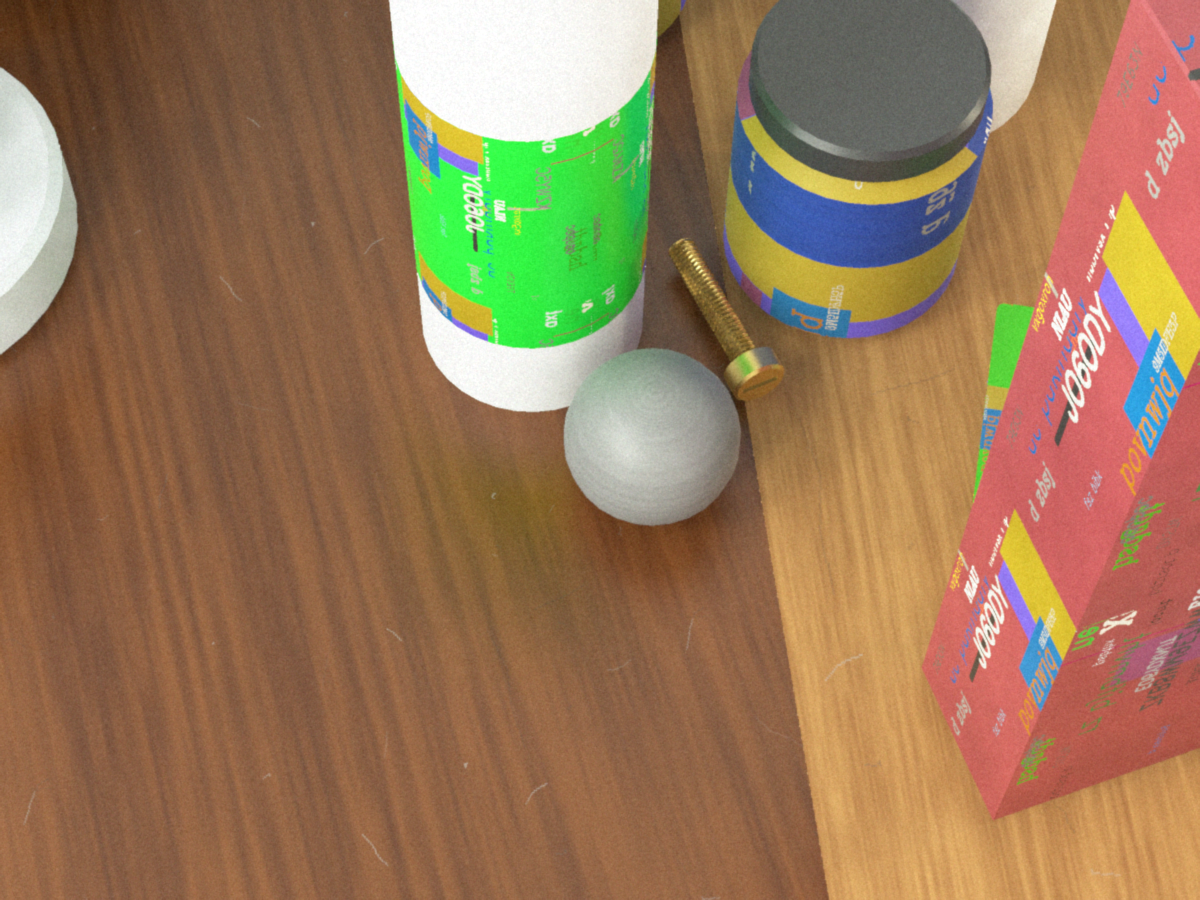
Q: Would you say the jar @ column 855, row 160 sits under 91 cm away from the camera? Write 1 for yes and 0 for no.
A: 1
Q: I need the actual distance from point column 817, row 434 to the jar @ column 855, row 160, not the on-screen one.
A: Best guess: 10.8 cm.
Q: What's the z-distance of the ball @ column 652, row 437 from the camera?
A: That's 72.7 cm.
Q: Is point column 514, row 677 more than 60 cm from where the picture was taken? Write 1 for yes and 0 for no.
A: 1
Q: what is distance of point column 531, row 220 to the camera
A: About 69.6 cm from the camera.
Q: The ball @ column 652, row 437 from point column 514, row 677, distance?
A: About 8.9 cm apart.
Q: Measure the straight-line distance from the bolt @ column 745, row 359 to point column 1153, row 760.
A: I'd say 18.4 cm.
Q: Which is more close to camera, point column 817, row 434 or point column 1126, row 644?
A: Point column 1126, row 644 sits closer.
